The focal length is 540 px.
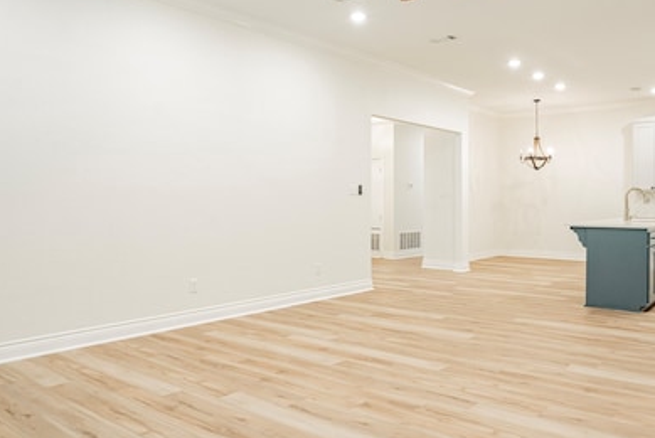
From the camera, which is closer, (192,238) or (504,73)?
(192,238)

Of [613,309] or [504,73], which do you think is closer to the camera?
[613,309]

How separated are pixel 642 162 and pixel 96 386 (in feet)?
31.1

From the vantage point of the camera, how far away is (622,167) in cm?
997

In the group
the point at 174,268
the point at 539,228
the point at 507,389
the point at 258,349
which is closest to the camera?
the point at 507,389

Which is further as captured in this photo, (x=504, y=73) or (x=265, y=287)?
(x=504, y=73)

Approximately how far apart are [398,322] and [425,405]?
6.99 ft

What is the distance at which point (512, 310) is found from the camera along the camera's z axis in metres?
5.58

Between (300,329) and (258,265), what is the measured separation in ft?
3.57

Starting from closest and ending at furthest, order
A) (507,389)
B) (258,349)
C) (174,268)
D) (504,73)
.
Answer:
(507,389) → (258,349) → (174,268) → (504,73)

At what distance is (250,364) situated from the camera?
3.88 m

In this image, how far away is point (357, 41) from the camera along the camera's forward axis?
638cm

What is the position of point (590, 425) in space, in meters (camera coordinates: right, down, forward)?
(1.33, 1.04, 2.65)

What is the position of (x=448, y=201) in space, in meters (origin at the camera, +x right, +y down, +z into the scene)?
(2.11, -0.31, 9.15)

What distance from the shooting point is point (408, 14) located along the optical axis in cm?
541

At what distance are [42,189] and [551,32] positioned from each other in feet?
17.4

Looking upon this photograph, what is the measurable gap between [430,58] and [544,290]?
341 centimetres

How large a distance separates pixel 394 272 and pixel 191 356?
5193 millimetres

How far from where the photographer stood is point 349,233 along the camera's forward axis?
6.79 meters

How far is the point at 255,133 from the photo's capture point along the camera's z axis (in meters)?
5.73

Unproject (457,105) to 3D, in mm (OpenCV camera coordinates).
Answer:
(2211, -1932, 8928)

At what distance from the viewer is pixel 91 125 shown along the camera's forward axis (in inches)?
178

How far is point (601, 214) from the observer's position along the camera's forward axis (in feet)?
33.6
